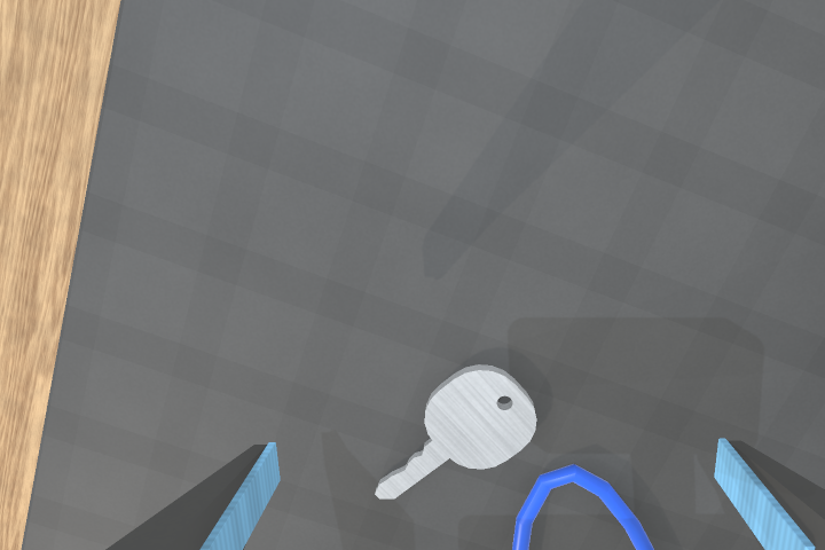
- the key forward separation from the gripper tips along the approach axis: 22 mm
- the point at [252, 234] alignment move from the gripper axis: left: 57 mm; up: 44 mm
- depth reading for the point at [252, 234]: 129 mm
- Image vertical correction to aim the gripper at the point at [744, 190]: up
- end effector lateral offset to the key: left: 6 mm
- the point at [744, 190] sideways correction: right: 57 mm
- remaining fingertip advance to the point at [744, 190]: 23 mm
